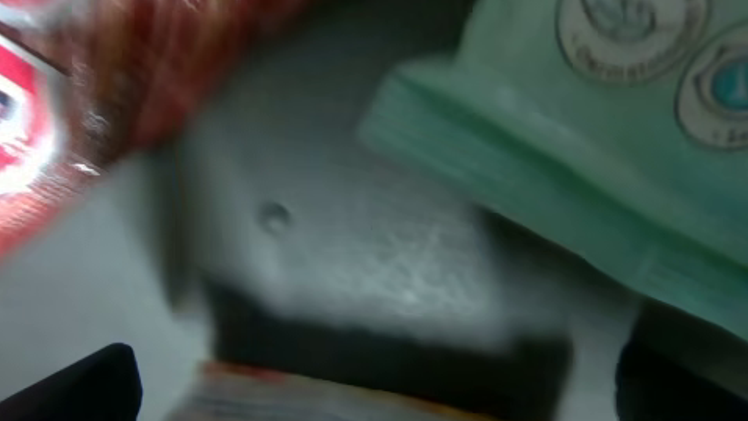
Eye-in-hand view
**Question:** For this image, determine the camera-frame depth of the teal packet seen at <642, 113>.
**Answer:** approximately 6.0 centimeters

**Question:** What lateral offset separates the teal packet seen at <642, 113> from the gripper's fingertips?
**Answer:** right 3.3 centimeters

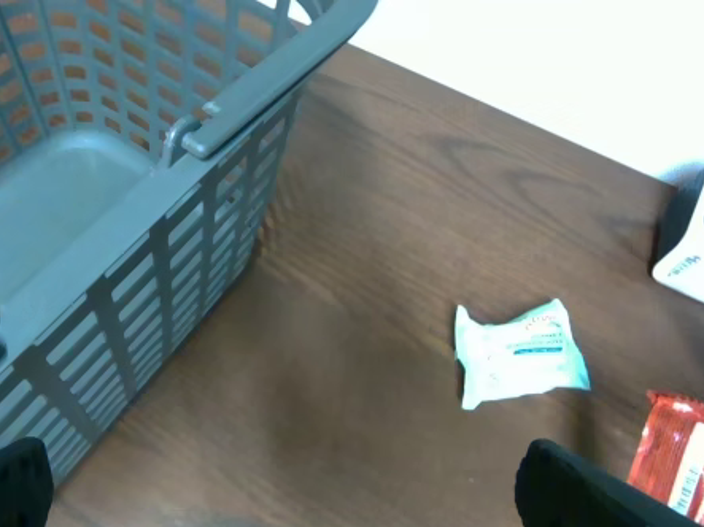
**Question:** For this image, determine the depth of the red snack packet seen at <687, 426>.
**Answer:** approximately 29.7 centimeters

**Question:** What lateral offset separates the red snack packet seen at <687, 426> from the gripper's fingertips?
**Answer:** right 23.7 centimeters

